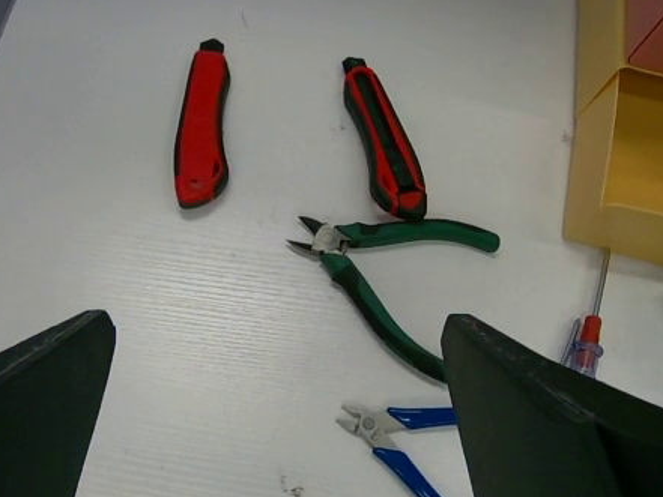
Measured from the camera, the farther of the blue pliers near (414, 475) and the green pliers near (418, 236) is the green pliers.
The spot at pixel (305, 146) sits 18 inches from the camera.
As far as I can tell, the spot at pixel (457, 188) is 18 inches from the camera.
The nearer to the camera, of the spot at pixel (299, 490) and the spot at pixel (584, 30), is the spot at pixel (299, 490).
Seen from the camera, the spot at pixel (463, 107) lies at a depth of 20 inches.
The spot at pixel (314, 108) lies at roughly 19 inches from the camera.
The spot at pixel (293, 207) is at a depth of 17 inches.
